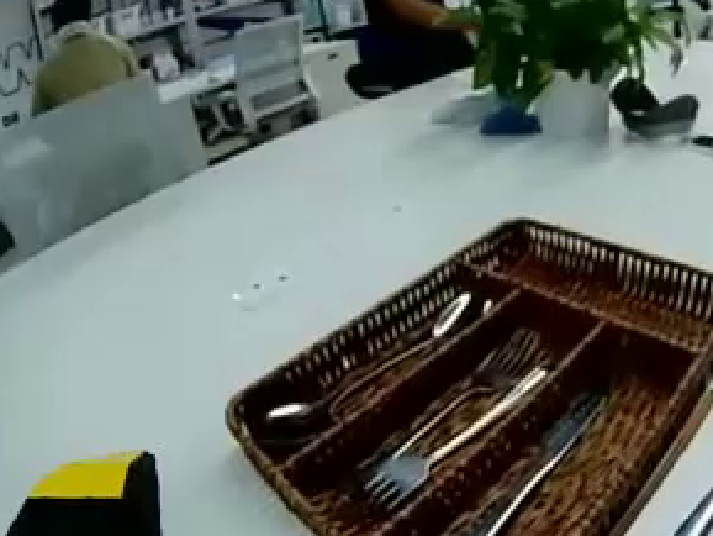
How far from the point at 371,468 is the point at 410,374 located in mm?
74

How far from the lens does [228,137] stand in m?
3.106

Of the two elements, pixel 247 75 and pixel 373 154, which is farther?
pixel 247 75

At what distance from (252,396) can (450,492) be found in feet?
0.559

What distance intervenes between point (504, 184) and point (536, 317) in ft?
1.176

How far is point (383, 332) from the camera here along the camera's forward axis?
18.04 inches

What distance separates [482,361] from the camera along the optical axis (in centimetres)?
41.7

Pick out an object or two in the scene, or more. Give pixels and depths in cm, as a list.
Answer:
- spoon (371,374): 43.7 cm
- fork (457,438): 35.2 cm

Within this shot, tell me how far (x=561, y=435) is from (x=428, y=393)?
4.17 inches

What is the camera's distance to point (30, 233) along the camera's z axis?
38.71 inches

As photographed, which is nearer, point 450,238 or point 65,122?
point 450,238

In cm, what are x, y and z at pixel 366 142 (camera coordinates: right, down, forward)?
(1.8, -25.6, 104.5)

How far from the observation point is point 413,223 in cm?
68.2

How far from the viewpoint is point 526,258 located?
52.9cm

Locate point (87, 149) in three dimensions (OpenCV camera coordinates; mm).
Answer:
(-616, -253, 1046)

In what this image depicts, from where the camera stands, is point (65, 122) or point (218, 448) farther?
point (65, 122)

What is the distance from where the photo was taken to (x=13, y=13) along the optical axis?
3.625 meters

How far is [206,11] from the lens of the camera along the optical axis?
4520mm
